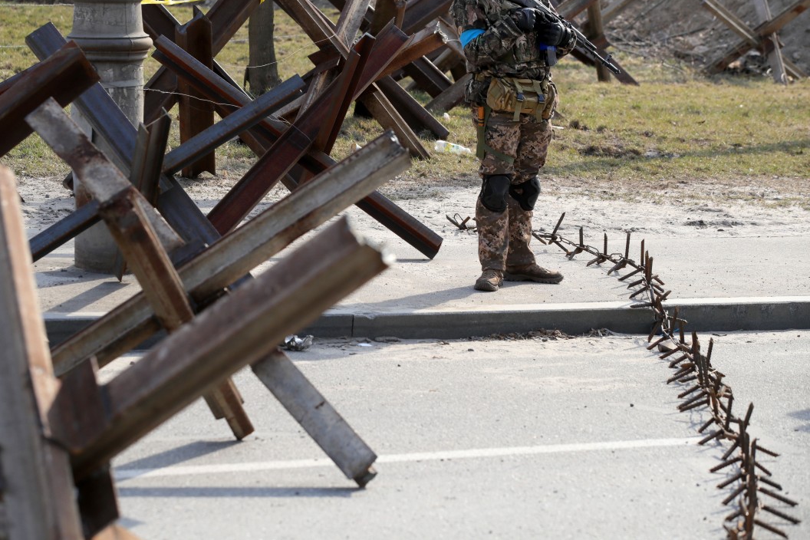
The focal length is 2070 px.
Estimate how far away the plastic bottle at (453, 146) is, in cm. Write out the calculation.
Endpoints: (434, 145), (472, 151)
True size ≈ 39.7 cm
Size in the image = sqrt((472 - 434)^2 + (151 - 145)^2) = 38 px
Depth = focal length * true size / size in the image = 2070 * 39.7 / 38 = 2162.6 cm
